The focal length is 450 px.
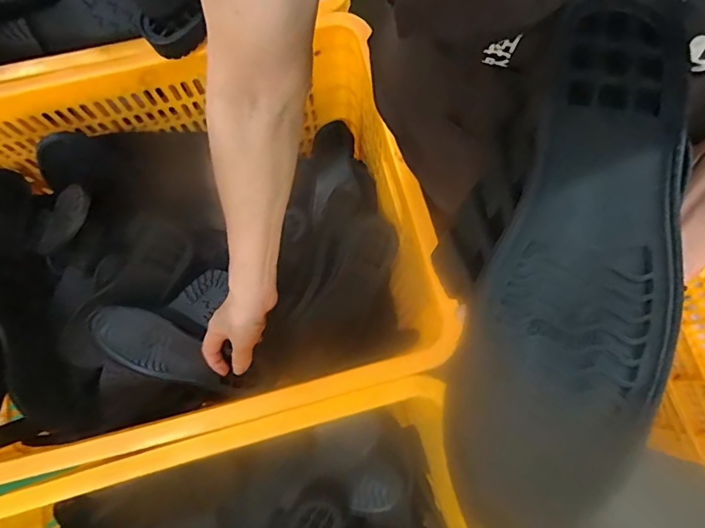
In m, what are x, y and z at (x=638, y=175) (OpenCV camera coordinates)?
(0.126, -0.039, 0.199)

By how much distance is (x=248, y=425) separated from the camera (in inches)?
17.31

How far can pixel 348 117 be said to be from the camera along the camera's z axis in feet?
2.346

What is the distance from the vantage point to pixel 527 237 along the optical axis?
0.198 m

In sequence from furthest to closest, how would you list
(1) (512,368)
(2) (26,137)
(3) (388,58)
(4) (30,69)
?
(2) (26,137) > (4) (30,69) > (3) (388,58) > (1) (512,368)

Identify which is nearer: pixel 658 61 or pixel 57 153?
pixel 658 61

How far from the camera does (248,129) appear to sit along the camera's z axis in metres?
0.346

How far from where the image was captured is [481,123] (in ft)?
1.110

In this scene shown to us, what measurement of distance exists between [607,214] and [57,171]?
0.589 metres

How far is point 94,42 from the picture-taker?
52.9 centimetres

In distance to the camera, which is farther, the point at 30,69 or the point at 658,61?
the point at 30,69

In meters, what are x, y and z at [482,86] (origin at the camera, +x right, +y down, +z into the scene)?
(0.091, -0.123, 0.316)

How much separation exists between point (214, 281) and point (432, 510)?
1.524 feet

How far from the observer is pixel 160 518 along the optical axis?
0.613 m

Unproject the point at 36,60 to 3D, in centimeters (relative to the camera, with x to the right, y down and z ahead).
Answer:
(-36.5, -23.6, 52.3)

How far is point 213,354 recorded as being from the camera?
54.8 centimetres

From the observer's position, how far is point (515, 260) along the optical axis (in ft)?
0.647

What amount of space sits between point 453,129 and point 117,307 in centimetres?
46.9

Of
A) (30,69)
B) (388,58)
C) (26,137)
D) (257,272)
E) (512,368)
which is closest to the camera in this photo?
(512,368)

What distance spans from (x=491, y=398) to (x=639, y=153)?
0.415ft

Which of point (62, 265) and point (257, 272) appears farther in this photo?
point (62, 265)

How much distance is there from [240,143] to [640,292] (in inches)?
11.21

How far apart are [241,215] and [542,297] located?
0.279 meters
